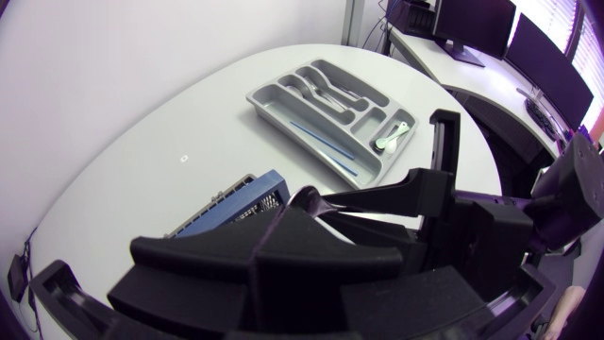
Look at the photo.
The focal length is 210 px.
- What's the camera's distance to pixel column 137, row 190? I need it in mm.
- 403 millimetres
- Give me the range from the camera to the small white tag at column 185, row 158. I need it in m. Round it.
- 0.46 metres
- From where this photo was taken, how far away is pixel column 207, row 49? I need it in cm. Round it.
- 61 centimetres
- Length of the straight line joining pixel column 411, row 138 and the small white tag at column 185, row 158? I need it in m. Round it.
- 0.56 metres
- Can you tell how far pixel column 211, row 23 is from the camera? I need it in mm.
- 561 millimetres
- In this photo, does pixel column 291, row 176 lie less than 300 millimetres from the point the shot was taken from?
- No
